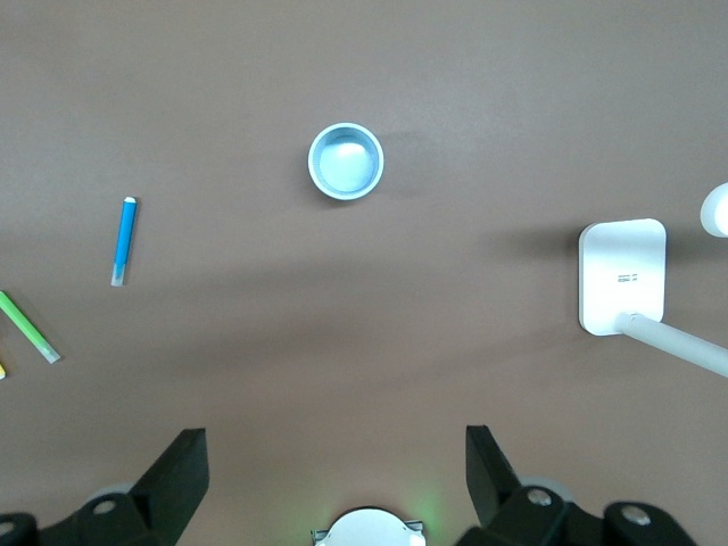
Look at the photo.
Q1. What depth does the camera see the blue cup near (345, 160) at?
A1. about 61 cm

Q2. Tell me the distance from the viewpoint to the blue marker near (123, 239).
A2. about 63 cm

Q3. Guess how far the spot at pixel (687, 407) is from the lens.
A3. about 69 cm

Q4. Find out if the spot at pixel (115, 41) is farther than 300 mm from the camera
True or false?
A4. true

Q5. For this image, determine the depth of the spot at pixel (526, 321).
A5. about 66 cm

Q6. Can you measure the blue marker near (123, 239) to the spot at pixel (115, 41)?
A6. about 27 cm

